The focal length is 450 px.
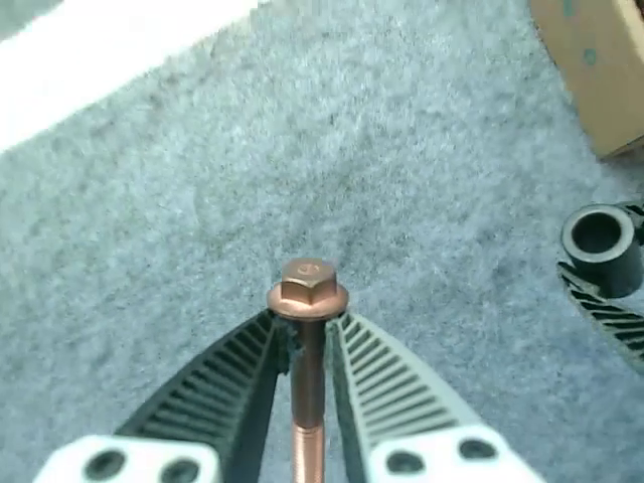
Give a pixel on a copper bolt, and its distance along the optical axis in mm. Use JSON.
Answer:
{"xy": [307, 333], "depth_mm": 112}

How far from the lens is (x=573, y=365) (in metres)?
0.195

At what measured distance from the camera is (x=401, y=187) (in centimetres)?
21.0

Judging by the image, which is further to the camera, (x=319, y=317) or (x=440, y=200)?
(x=440, y=200)

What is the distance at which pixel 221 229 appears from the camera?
0.218 meters

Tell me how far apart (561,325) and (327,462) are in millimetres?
119

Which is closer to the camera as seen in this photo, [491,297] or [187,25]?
[491,297]

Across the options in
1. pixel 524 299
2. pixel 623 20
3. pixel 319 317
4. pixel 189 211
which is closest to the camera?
pixel 319 317

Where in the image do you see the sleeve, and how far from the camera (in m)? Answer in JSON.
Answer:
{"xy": [601, 245], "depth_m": 0.131}

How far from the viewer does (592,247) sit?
0.131 meters

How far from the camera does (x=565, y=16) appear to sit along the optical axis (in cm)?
18.7

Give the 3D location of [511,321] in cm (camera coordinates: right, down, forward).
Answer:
(8.3, 3.5, 20.0)

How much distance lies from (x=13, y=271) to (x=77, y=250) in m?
0.036

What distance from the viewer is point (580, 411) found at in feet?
0.634

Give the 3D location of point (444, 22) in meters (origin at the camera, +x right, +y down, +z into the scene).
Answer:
(0.057, -0.103, 0.214)

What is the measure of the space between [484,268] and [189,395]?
152 millimetres

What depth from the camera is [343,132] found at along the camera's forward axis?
215 mm

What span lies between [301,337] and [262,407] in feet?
0.068

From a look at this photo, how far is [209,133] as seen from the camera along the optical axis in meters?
0.223
